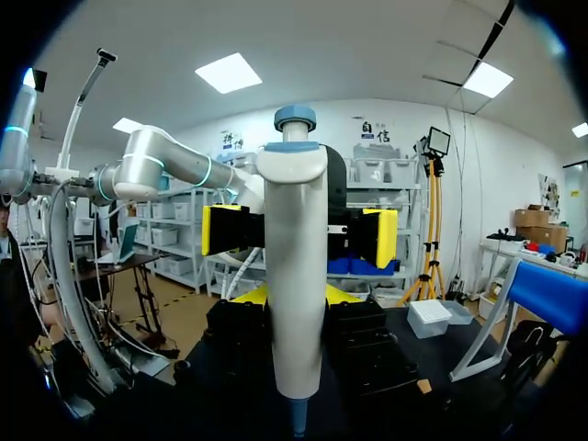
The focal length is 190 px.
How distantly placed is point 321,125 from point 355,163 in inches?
34.89

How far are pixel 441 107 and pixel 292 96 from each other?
214.5 cm

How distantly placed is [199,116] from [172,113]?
0.489 m

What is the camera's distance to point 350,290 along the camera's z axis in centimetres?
191.7

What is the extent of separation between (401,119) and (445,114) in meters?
0.764

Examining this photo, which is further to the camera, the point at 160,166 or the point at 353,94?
the point at 353,94

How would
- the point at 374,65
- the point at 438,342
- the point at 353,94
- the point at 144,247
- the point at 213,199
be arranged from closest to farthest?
the point at 438,342, the point at 374,65, the point at 353,94, the point at 213,199, the point at 144,247

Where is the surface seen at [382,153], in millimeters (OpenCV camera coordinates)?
(1025, -739, 2114)

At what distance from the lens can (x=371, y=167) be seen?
1689 mm

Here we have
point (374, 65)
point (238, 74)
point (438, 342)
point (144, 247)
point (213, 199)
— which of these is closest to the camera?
point (438, 342)

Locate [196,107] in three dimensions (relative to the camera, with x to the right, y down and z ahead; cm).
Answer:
(-152.5, -161.3, 228.4)

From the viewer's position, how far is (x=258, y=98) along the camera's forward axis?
7.465 ft

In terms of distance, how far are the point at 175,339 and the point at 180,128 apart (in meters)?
3.374

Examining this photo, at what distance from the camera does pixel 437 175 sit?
1555mm

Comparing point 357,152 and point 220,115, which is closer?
point 357,152

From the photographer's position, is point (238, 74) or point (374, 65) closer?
point (374, 65)

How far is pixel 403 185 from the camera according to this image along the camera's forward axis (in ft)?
5.176

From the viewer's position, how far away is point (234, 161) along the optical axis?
2.024m

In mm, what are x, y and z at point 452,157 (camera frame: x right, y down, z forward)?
(2034, -754, 1870)

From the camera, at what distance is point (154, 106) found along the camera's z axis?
1.950m

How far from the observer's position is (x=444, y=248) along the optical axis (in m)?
1.918

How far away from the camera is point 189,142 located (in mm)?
2864

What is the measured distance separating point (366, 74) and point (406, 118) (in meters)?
0.820
